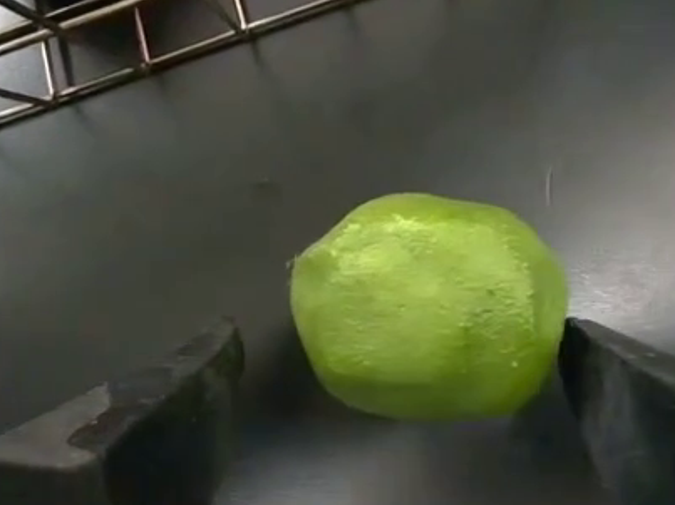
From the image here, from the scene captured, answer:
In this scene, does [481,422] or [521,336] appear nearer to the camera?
[521,336]

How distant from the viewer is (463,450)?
128mm

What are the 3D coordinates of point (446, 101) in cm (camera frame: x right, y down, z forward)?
(2.8, -3.9, 13.9)

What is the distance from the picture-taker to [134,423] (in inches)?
2.60

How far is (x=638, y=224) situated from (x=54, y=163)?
0.16m

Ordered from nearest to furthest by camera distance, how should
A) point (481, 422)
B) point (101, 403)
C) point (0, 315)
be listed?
point (101, 403)
point (481, 422)
point (0, 315)

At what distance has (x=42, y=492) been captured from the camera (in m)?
0.05

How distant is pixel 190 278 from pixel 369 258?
0.07 meters

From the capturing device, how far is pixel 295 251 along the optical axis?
0.462 ft

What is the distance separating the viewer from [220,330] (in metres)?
0.10

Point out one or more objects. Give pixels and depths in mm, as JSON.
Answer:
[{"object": "green lime", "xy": [426, 303], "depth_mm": 93}]

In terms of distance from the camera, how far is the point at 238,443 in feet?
0.45

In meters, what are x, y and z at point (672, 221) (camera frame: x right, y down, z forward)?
(0.081, -0.007, 0.127)

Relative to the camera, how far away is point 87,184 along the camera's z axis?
0.499 ft

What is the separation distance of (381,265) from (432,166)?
5.3 centimetres

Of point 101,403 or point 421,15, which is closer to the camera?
point 101,403

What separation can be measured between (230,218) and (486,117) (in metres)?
0.07

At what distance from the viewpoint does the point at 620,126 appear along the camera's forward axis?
0.13 m
